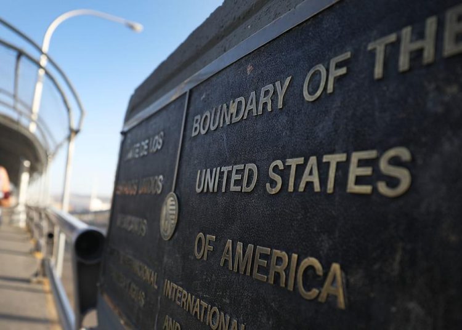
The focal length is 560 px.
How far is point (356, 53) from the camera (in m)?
0.863
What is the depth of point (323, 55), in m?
0.902
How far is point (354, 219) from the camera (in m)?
0.838
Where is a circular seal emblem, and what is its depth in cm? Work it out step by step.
Location: (169, 216)
Edge pixels: (166, 240), (172, 192)
Span in pixels = sqrt((172 - 166)**2 + (240 - 192)**2) = 48 px
True span ~ 10.0 cm
Depth = focal length * true span / span in pixels = 560 * 10.0 / 48 = 116.7 cm
